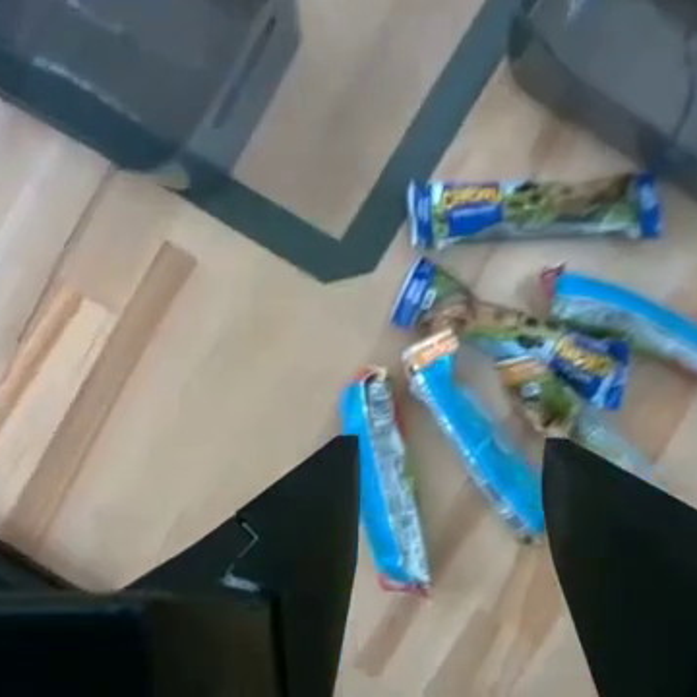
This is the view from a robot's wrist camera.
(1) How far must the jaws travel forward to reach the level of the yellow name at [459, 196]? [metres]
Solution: 0.248 metres
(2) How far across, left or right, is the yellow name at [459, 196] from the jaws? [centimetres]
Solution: right: 2.4 centimetres
